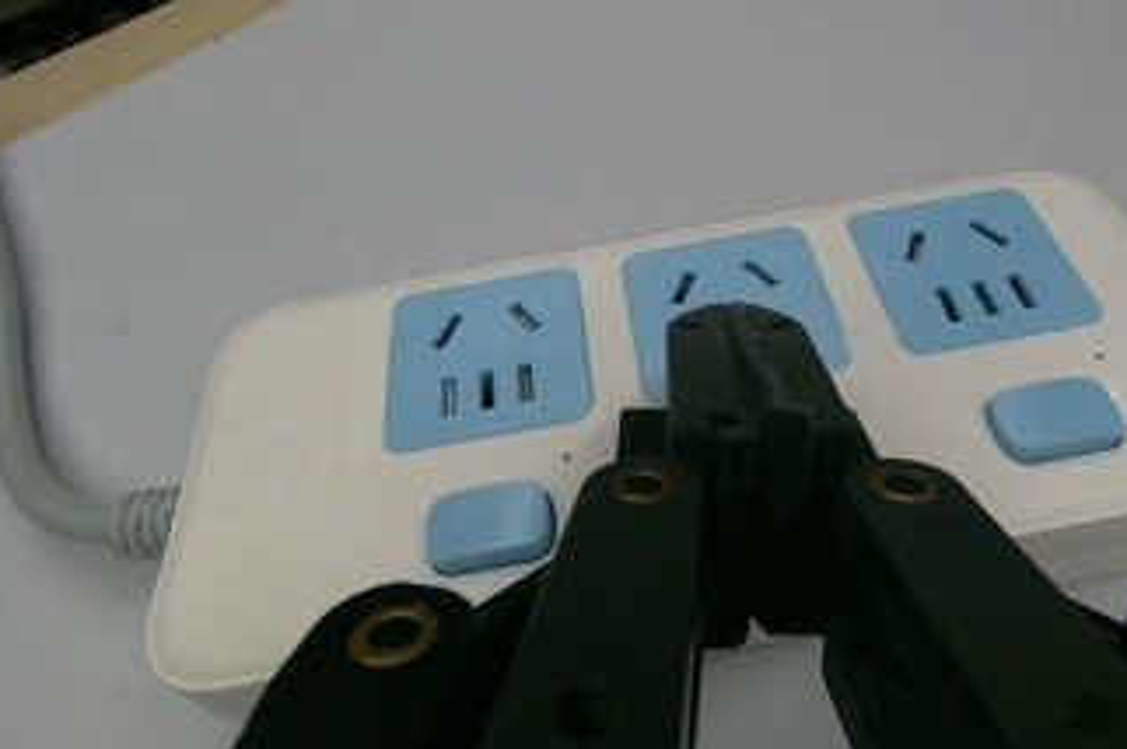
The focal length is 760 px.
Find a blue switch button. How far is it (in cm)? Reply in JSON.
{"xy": [1055, 421], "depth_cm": 11.1}
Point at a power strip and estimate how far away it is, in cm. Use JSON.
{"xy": [302, 470], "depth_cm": 12.0}
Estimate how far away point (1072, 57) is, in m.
0.21
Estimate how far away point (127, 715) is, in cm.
12.7
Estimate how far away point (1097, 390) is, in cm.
11.4
